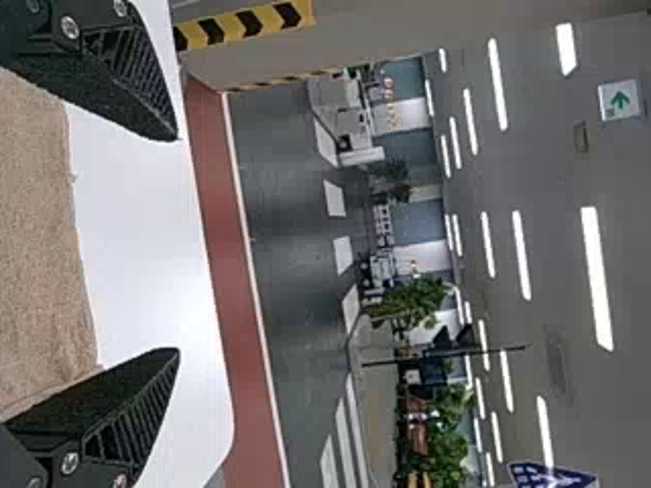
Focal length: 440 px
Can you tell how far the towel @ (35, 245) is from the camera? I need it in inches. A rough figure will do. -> 13 in
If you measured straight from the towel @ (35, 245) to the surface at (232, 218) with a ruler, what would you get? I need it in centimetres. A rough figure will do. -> 279 cm
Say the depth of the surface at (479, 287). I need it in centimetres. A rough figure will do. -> 841 cm
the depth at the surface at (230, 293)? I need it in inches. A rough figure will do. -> 111 in
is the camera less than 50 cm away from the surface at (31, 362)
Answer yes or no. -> yes
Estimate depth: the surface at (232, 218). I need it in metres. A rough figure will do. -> 3.08 m
